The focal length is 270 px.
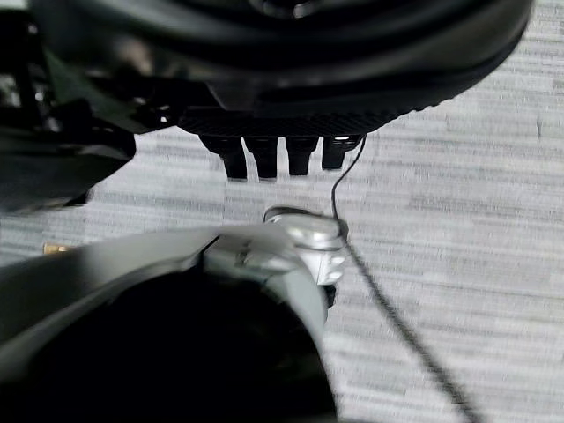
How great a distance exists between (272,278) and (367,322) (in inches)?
24.25

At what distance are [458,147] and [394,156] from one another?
5.30 inches

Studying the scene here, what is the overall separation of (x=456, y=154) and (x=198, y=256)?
65.3cm

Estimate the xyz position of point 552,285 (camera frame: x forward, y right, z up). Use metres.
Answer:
(0.579, 0.597, -0.143)

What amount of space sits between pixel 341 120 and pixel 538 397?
0.90 metres

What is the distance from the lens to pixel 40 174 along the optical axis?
0.284 feet

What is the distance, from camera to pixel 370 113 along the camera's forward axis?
0.06 meters

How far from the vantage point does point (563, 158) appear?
560 mm

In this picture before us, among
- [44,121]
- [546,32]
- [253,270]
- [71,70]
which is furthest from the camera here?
[546,32]

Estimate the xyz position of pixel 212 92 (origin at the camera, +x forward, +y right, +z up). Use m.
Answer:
(0.054, -0.014, 0.026)

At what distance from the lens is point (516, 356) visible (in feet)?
1.97

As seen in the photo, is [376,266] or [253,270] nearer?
[253,270]

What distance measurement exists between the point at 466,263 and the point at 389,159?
0.959ft

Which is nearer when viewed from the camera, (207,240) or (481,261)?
(207,240)

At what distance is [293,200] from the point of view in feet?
2.07

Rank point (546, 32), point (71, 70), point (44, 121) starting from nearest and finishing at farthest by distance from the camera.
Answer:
point (71, 70)
point (44, 121)
point (546, 32)

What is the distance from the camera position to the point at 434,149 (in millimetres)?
589

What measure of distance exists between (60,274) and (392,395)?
0.78 meters

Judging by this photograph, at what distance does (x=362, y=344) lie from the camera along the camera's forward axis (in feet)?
2.13

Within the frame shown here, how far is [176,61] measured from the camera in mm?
47

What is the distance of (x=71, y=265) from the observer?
8.4 cm

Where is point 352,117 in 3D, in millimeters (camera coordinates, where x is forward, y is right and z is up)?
(67, 18, 26)

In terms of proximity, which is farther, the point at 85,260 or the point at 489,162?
the point at 489,162
